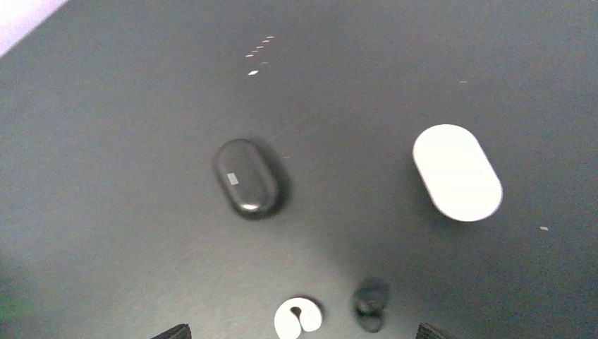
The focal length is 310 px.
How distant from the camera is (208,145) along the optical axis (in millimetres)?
258

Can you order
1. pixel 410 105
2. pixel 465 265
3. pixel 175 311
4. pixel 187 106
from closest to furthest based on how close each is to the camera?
pixel 465 265
pixel 175 311
pixel 410 105
pixel 187 106

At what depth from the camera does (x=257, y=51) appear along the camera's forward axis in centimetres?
28.3

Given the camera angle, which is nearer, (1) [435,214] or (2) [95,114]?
(1) [435,214]

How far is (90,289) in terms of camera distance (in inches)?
9.17

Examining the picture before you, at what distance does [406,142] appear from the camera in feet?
0.748

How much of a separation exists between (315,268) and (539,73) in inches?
8.70

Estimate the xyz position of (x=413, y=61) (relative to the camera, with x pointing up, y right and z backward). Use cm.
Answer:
(8.9, 9.7, -25.0)

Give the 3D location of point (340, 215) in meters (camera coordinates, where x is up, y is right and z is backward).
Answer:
(-0.032, 0.032, -0.218)

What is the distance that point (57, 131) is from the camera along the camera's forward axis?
29.4 centimetres

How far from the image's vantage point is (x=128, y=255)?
0.237 m

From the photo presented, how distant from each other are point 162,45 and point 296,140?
182mm

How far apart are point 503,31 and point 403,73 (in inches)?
3.43

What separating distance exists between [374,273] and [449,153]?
0.307 ft

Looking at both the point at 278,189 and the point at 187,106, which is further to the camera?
the point at 187,106

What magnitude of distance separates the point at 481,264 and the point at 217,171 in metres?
0.188

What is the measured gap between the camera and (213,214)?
23.6cm

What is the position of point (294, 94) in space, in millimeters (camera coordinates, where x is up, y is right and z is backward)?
(65, -1, -260)

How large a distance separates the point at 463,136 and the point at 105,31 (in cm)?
36.9

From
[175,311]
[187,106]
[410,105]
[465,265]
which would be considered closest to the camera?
[465,265]

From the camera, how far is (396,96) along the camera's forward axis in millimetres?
242

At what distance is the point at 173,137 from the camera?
0.267m

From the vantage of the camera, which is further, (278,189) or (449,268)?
(278,189)
